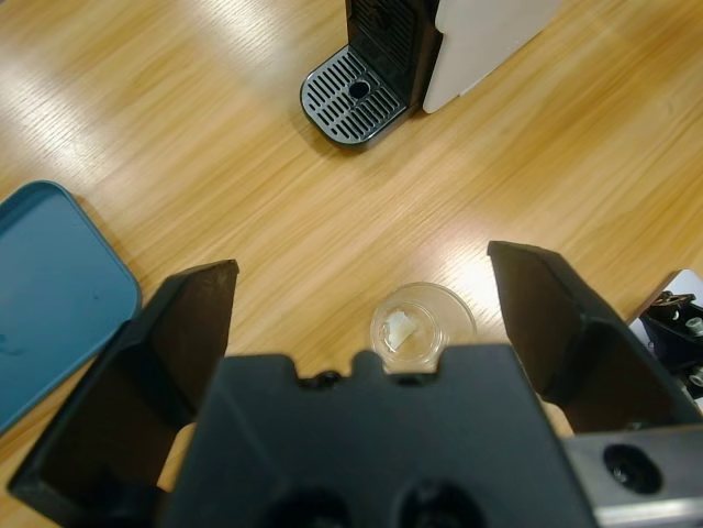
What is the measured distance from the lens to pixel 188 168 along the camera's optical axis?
1.026 feet

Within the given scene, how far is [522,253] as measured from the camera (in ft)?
0.323

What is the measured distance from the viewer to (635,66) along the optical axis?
0.337 m

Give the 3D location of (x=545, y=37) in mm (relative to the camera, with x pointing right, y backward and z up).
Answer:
(197, -338, 260)

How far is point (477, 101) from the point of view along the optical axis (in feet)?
1.077

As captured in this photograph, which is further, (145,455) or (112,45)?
(112,45)

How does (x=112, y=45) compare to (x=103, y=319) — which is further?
(x=112, y=45)

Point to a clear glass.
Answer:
[420,323]

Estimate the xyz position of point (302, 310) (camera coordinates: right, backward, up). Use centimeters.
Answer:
(-5.2, -30.1, -2.4)

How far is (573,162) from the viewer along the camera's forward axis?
323 mm

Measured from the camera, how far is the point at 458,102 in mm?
328

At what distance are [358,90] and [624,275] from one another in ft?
1.003

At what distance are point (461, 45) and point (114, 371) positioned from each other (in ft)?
0.969

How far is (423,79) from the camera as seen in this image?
27.3 centimetres

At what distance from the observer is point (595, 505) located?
0.141ft

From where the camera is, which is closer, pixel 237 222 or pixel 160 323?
pixel 160 323

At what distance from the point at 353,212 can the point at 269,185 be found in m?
0.085

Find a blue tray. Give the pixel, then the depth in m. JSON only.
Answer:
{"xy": [49, 286], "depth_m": 0.294}

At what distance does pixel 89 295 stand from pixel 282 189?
20.0 centimetres
